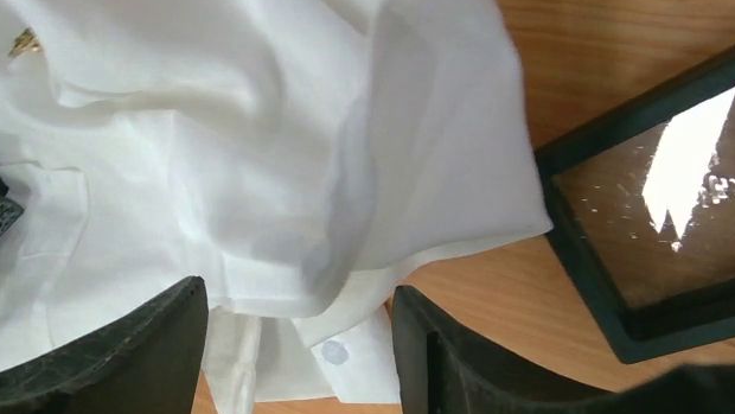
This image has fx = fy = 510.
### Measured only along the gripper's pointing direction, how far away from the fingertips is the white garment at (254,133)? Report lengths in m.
Still 0.059 metres.

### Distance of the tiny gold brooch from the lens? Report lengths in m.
It's about 0.209 metres away.

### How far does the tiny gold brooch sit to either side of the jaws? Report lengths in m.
Best guess: 0.117 metres left.

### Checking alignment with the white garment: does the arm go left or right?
I'd say left.

